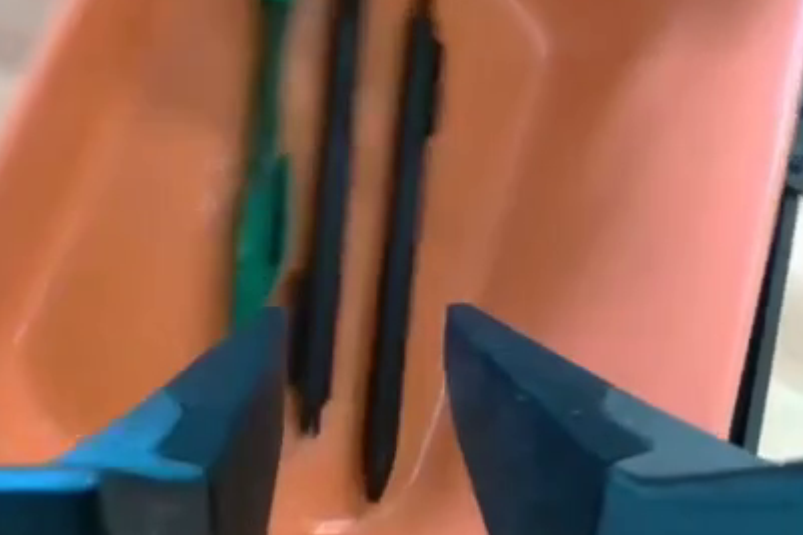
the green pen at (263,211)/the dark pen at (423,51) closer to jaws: the green pen
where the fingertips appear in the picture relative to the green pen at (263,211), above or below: below
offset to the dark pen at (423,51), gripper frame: right by 2.2 cm, up by 3.5 cm, forward by 10.6 cm
